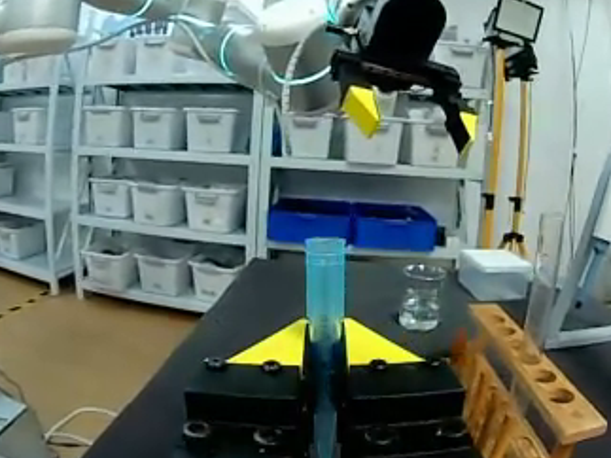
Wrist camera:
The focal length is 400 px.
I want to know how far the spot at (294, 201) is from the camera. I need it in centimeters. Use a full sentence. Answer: Measured from the camera, the spot at (294, 201) is 245 cm away.
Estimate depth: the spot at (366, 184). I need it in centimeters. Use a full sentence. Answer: Relative to the camera, the spot at (366, 184) sits at a depth of 249 cm.
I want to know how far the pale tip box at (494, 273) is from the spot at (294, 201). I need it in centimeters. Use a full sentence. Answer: The pale tip box at (494, 273) and the spot at (294, 201) are 188 cm apart.
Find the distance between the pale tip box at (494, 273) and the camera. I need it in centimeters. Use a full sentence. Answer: The pale tip box at (494, 273) appears at a camera distance of 64 cm.
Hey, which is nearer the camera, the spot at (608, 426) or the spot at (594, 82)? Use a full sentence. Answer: Between the spot at (608, 426) and the spot at (594, 82), the one more in the foreground is the spot at (608, 426).
